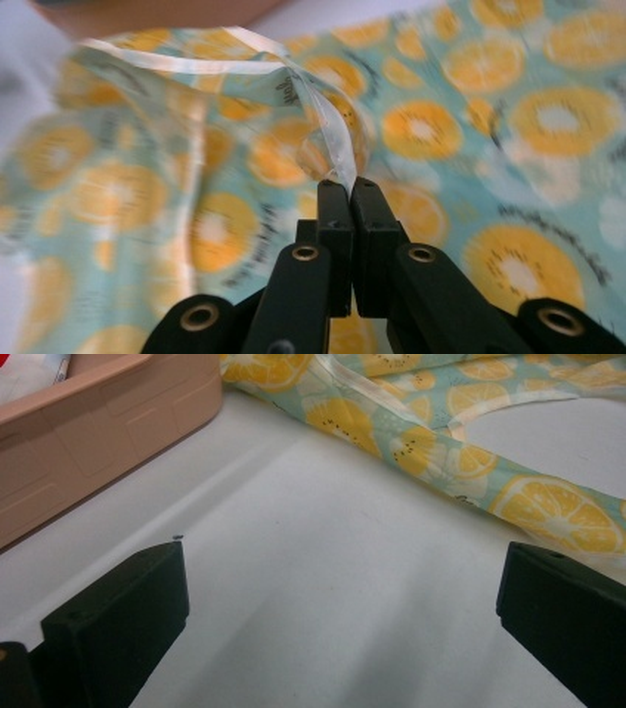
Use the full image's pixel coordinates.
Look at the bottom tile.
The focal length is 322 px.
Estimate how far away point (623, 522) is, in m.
0.14
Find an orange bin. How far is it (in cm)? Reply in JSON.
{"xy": [90, 436], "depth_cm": 12.8}
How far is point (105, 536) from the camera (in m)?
0.14
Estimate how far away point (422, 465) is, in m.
0.15
